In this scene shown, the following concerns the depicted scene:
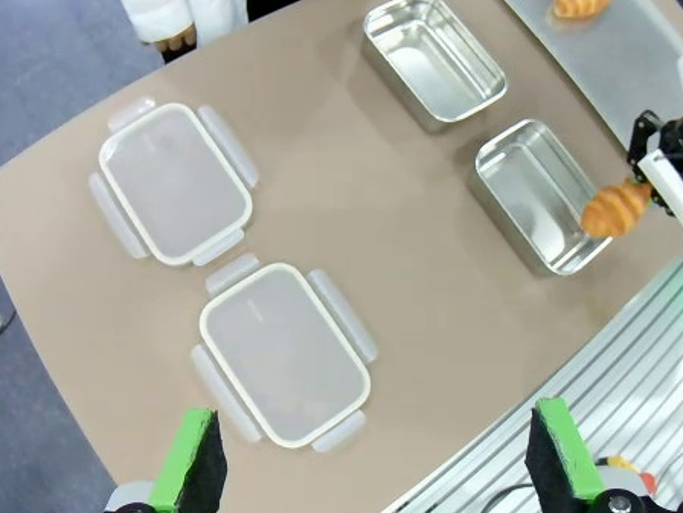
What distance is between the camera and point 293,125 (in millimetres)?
667

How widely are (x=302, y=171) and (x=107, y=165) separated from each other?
237 mm

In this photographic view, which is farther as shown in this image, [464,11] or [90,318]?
[464,11]

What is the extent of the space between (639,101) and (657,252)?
0.821 feet

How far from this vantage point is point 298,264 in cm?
62.6

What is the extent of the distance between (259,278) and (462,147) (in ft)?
1.010

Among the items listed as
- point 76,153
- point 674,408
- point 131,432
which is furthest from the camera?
point 674,408

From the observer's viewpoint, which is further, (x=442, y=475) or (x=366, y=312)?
(x=442, y=475)

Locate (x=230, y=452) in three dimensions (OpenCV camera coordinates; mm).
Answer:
(-121, 210, 565)

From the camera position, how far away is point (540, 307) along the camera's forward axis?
0.655 meters

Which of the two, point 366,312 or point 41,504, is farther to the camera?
point 41,504

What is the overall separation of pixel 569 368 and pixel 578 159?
1.041ft

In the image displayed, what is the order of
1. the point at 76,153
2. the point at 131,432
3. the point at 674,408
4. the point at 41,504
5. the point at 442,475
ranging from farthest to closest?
the point at 41,504 → the point at 674,408 → the point at 442,475 → the point at 76,153 → the point at 131,432

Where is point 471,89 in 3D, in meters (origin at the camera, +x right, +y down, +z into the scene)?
(0.175, -0.227, 0.713)

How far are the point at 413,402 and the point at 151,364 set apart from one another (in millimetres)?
295

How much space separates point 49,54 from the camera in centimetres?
159.6

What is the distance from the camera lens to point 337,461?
57.7cm

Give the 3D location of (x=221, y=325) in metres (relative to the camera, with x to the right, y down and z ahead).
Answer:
(-0.132, 0.076, 0.597)

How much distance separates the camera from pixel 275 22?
27.63 inches

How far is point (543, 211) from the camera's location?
683 mm

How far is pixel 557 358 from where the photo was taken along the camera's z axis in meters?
0.641

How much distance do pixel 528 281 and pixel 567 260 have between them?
57mm

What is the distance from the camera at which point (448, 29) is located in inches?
27.50
